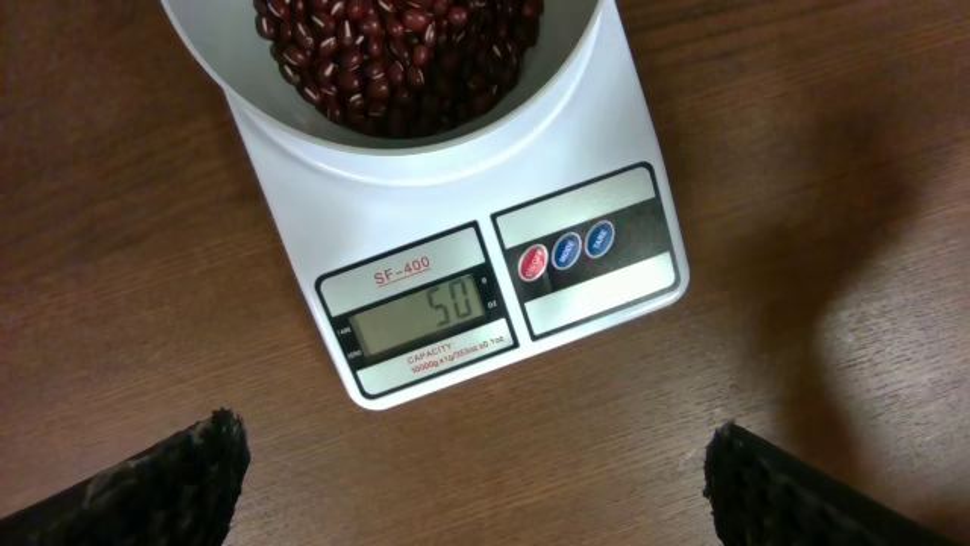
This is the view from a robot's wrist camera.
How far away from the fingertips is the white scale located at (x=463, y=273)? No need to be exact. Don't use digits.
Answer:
eleven centimetres
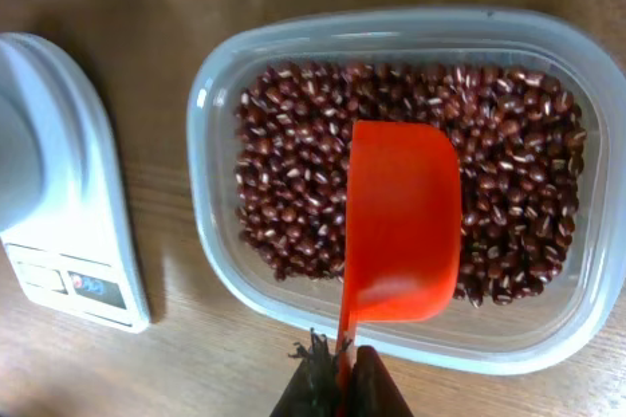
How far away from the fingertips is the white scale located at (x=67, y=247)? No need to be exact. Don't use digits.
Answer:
thirty-three centimetres
